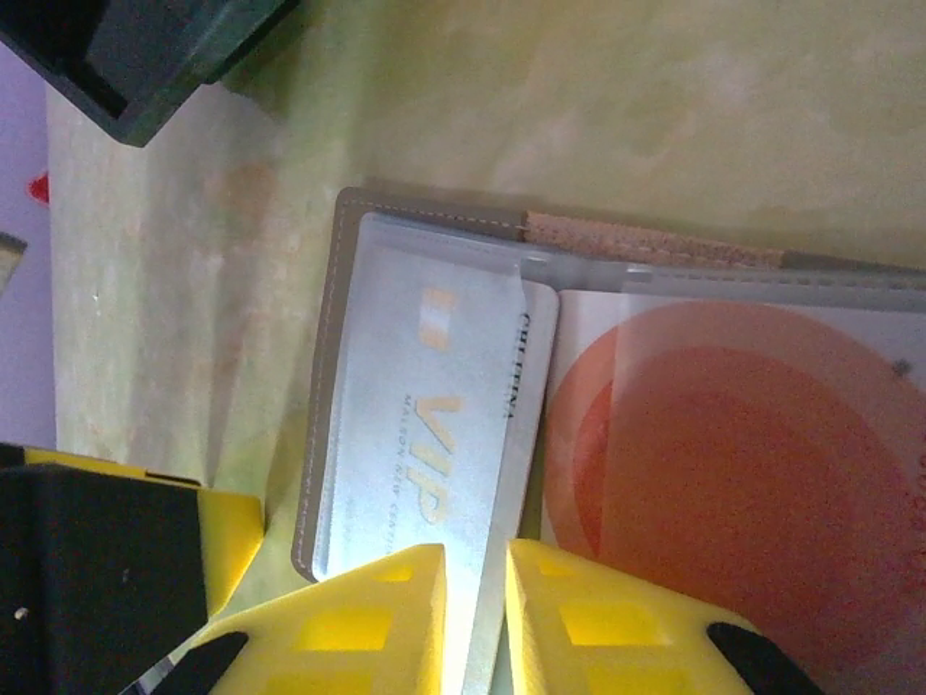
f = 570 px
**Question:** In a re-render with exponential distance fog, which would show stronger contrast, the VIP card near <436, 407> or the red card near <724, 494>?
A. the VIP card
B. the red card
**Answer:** B.

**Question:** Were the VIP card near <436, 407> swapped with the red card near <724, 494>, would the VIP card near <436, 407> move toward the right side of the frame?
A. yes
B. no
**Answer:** A.

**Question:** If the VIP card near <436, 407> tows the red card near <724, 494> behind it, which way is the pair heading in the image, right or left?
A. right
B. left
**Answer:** B.

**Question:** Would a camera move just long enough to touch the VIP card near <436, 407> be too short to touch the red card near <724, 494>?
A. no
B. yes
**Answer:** A.

